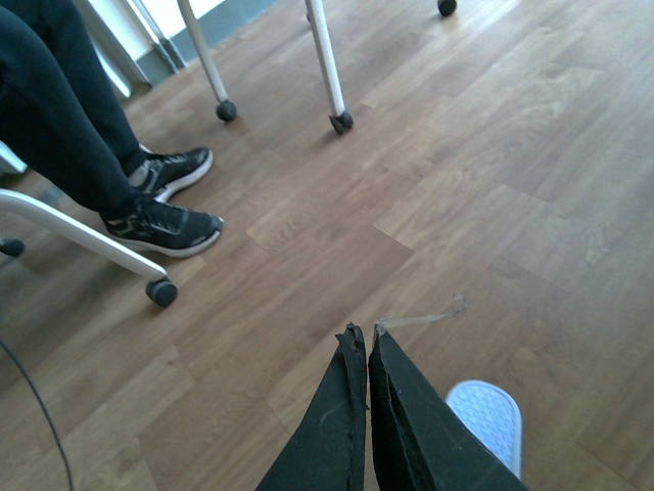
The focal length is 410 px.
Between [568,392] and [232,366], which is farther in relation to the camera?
[232,366]

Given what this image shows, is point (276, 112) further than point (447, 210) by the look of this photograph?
Yes

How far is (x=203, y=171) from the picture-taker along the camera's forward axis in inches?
38.85

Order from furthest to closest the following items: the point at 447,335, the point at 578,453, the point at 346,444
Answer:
the point at 447,335, the point at 578,453, the point at 346,444

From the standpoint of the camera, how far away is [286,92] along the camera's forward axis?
3.449 ft

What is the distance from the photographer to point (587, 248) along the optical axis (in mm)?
573

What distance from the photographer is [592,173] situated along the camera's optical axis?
2.114ft

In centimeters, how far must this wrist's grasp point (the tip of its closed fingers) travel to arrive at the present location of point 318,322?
55.1

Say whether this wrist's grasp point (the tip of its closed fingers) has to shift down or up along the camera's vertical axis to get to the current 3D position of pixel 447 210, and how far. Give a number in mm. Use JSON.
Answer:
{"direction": "up", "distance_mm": 91}

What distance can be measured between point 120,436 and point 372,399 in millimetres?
702

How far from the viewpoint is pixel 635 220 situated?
0.576m

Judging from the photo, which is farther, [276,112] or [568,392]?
[276,112]

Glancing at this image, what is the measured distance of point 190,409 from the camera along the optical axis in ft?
2.053

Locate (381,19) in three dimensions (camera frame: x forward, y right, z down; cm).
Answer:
(109.9, 15.1, -62.7)

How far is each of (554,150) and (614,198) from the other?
0.445 feet

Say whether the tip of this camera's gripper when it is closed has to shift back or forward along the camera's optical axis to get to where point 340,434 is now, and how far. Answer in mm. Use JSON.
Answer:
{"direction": "back", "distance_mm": 37}

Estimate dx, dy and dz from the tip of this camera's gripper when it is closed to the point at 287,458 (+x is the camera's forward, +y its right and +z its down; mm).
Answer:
(-41, -15, 10)

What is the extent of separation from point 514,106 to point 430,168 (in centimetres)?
21.4

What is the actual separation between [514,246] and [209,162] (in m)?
0.710

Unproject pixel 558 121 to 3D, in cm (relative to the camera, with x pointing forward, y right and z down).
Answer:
(73.2, 42.1, -23.5)

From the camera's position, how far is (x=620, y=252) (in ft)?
1.823

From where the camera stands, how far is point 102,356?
758mm

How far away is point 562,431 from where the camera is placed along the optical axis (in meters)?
0.462

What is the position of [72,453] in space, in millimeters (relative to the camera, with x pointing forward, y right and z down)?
(649, -408, 325)

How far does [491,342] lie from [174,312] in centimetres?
55.3

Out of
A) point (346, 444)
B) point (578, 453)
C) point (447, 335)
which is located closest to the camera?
point (346, 444)

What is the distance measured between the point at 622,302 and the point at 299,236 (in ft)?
1.662
